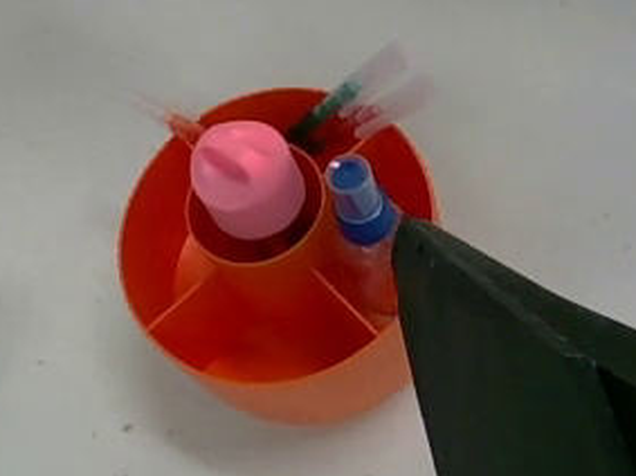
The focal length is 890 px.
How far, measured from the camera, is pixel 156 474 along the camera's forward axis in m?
0.464

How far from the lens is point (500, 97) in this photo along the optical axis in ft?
1.689

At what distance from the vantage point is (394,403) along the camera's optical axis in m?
0.456

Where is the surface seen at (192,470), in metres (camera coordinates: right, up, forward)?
(-0.065, -0.117, 0.462)

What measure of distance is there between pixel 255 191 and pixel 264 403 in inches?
3.99

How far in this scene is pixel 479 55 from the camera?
52.9cm

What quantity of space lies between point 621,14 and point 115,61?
314 mm

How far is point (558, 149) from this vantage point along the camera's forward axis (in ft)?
1.623

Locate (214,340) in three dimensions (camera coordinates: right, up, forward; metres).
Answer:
(-0.050, -0.048, 0.432)

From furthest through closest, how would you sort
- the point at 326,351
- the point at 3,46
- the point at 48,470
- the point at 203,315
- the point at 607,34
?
1. the point at 3,46
2. the point at 607,34
3. the point at 48,470
4. the point at 326,351
5. the point at 203,315

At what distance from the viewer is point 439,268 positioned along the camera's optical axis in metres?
0.132

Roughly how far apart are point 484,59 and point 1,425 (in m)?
0.346

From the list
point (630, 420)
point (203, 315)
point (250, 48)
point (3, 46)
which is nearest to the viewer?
point (630, 420)

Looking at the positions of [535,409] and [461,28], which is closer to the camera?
[535,409]

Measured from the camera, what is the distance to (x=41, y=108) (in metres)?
0.585

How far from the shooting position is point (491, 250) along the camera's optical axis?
479mm

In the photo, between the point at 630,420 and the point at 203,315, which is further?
the point at 203,315

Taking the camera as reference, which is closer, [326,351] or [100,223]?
[326,351]

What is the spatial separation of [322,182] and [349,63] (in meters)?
0.191

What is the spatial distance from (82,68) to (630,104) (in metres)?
0.343

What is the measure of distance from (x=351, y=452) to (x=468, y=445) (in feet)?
1.104

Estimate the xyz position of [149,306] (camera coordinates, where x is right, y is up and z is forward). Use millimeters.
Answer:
(-80, -32, 421)

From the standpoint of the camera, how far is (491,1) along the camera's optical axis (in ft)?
1.785
